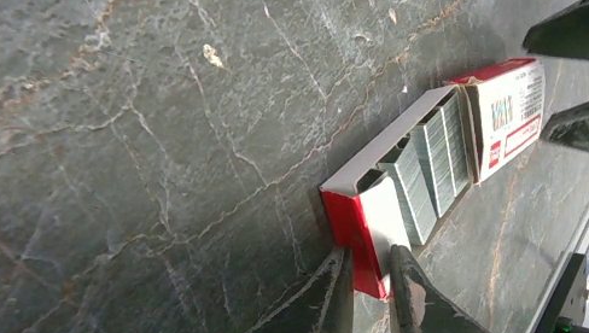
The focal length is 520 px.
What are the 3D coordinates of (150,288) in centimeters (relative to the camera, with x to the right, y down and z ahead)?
(-2.8, 2.4, 10.7)

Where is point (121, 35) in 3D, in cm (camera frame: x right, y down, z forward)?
(-3.0, -2.3, 9.9)

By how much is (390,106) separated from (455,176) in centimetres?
3.5

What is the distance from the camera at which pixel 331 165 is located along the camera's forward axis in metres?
0.15

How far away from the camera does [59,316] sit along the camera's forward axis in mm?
95

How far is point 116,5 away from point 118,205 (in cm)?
3.5

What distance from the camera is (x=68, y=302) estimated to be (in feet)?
0.31

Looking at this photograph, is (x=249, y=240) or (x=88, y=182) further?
(x=249, y=240)

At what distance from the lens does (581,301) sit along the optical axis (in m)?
0.40

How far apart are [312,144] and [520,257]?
0.21 m

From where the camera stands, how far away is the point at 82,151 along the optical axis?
0.314ft

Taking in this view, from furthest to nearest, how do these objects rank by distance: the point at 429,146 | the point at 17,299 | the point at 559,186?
the point at 559,186 → the point at 429,146 → the point at 17,299

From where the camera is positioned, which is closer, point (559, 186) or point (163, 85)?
point (163, 85)

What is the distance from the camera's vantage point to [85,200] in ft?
0.32

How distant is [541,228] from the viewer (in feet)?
1.04

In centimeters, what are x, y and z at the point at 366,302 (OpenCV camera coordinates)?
(2.4, 4.4, 16.7)

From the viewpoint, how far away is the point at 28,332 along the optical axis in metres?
0.09

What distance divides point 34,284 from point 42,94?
1.21 inches

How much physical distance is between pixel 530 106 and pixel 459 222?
5.9cm

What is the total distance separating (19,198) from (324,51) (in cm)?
8.0

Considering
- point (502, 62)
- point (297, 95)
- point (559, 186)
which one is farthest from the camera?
point (559, 186)

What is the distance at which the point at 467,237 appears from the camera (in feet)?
0.74

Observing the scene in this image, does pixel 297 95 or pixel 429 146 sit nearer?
pixel 297 95
